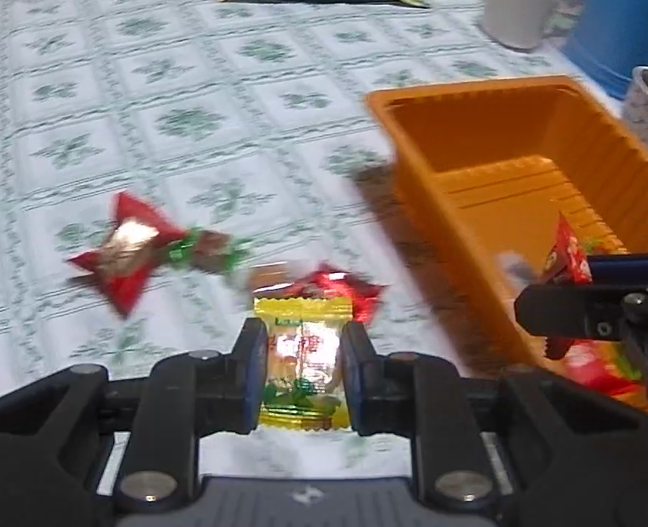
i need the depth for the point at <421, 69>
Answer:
19.6 inches.
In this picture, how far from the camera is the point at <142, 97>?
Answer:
16.2 inches.
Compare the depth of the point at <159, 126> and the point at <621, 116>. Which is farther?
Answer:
The point at <621, 116>.
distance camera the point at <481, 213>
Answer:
15.0 inches.
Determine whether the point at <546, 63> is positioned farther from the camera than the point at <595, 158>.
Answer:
Yes.
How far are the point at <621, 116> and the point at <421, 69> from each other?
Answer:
8.4 inches.
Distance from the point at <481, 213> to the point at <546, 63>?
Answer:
11.5 inches.
